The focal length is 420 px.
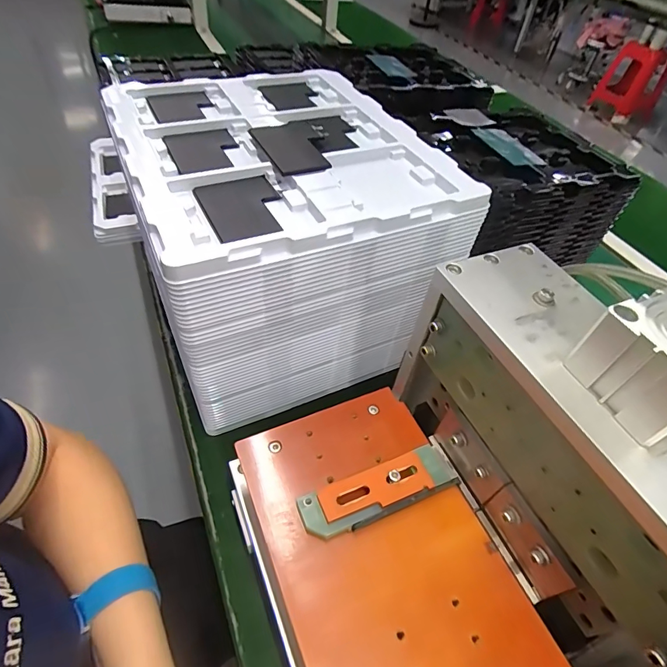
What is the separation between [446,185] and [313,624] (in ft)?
1.157

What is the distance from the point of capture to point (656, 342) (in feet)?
0.564

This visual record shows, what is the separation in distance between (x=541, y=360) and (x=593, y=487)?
2.52 inches

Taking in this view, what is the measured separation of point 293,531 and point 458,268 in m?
0.201

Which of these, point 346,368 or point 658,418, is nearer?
point 658,418

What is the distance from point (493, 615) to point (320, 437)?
158 mm

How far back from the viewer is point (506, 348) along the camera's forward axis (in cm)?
22.4

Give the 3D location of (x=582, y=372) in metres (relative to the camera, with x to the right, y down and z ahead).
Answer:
(0.123, 0.019, 0.206)

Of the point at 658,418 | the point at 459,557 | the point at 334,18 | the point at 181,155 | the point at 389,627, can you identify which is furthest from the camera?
the point at 334,18

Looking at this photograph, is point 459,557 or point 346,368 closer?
point 459,557

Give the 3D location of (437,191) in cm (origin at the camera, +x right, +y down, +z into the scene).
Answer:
(9.5, -12.9, 38.0)

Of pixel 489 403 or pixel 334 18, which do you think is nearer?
pixel 489 403

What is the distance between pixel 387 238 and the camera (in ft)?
1.112

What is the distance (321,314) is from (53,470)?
0.804 feet

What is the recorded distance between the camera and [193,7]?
1.343 m

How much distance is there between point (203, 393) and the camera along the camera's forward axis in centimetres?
37.8

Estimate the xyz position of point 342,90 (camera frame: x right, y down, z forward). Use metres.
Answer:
(0.010, -0.291, 0.499)

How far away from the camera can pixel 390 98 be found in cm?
62.8

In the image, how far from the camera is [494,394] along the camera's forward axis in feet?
0.802

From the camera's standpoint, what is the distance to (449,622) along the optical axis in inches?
9.87

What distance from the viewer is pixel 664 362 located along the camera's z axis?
0.170 meters

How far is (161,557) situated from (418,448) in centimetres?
41.8

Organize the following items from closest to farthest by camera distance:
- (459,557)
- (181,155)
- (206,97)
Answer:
(459,557) < (181,155) < (206,97)
